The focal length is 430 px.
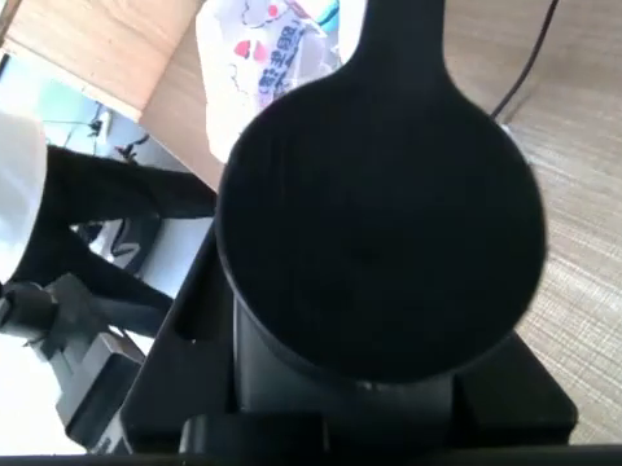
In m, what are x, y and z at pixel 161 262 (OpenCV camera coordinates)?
(-0.660, 0.128, 1.825)

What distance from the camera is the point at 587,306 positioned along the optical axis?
33.4 cm

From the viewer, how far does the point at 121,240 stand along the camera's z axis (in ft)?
5.616

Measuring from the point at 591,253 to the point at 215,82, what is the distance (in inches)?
17.39

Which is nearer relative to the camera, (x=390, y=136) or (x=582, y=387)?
(x=390, y=136)

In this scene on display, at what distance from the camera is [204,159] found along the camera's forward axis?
65.9 cm

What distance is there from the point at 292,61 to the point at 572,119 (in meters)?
0.371

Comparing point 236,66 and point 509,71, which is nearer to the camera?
point 509,71

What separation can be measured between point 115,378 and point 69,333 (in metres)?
0.135

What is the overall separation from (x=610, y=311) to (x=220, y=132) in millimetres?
393

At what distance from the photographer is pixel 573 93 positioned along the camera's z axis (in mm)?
382

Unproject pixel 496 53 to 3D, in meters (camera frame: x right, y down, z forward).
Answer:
(0.186, -0.180, 0.437)

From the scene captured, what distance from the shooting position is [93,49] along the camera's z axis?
713 millimetres

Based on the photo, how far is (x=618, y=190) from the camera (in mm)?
343

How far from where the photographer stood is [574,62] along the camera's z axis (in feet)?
1.276

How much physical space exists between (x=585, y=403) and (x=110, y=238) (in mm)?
1734

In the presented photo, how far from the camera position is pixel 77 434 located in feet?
1.859

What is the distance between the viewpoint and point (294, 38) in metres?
0.611

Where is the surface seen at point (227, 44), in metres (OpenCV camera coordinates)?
(-0.116, -0.262, 0.577)

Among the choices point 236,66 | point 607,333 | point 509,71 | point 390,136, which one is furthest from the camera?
point 236,66

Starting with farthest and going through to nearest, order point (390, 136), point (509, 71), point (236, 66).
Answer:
1. point (236, 66)
2. point (509, 71)
3. point (390, 136)

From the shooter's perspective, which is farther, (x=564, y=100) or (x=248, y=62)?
(x=248, y=62)

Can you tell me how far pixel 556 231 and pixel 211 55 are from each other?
454 mm
